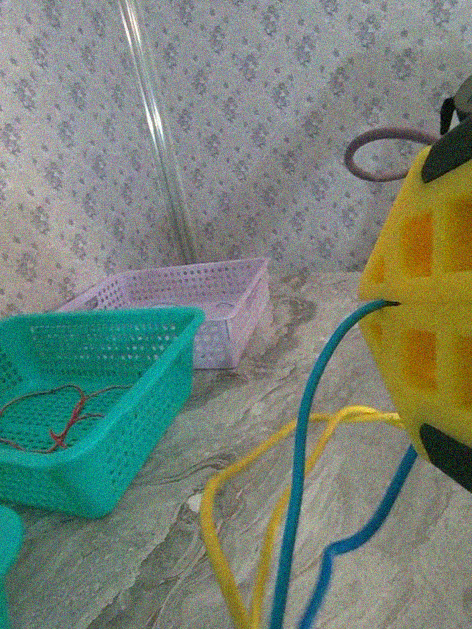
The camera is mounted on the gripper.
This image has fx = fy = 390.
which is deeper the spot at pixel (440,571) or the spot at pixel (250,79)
the spot at pixel (250,79)
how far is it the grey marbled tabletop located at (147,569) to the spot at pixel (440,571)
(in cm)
21 centimetres
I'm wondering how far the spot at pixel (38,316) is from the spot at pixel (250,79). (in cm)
62 centimetres
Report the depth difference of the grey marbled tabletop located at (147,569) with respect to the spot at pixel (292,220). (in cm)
-59 centimetres
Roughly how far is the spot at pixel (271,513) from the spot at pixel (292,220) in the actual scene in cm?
68 centimetres
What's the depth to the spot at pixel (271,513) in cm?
32 centimetres
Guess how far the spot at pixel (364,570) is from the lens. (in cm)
26 centimetres
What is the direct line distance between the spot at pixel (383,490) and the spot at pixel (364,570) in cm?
7 centimetres
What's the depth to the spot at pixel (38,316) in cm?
56 centimetres
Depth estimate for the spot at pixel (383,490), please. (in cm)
32 centimetres
